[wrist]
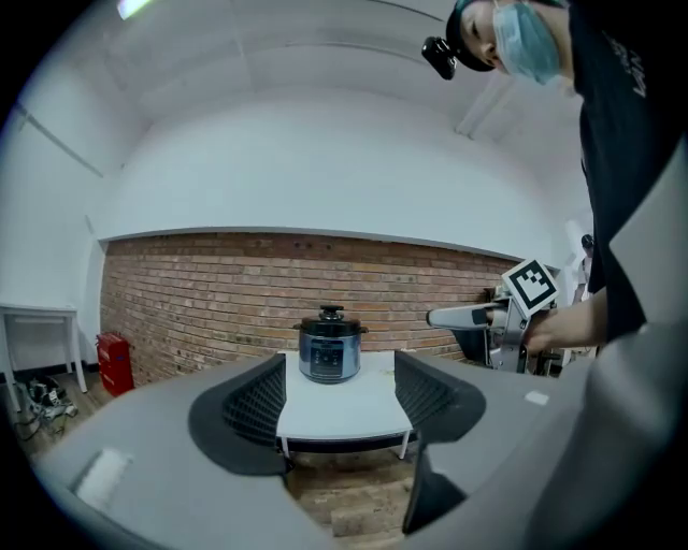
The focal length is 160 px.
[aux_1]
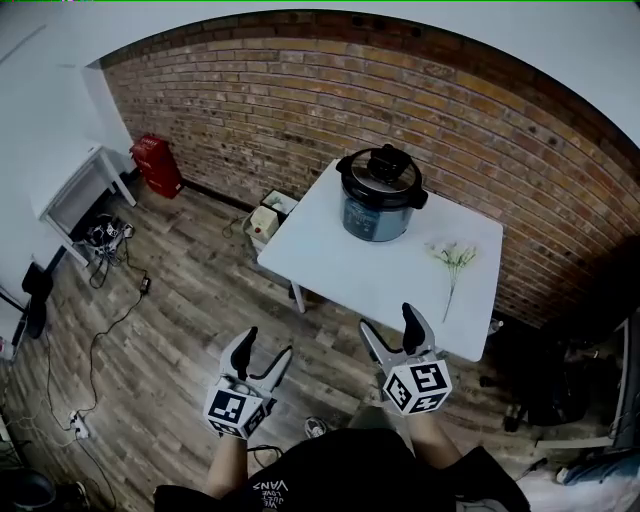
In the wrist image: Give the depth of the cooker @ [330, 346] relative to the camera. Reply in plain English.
It's 51.2 centimeters away.

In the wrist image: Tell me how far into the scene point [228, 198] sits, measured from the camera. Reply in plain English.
80.0 centimeters.

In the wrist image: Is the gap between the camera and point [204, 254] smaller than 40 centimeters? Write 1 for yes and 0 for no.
0

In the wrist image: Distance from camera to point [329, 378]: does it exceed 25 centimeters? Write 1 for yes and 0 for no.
1

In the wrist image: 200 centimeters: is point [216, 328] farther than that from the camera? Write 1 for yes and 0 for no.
0

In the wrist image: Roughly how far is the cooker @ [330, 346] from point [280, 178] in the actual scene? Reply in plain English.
My estimate is 94.4 centimeters.

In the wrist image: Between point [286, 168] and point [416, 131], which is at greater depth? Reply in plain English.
Point [416, 131], I'd say.

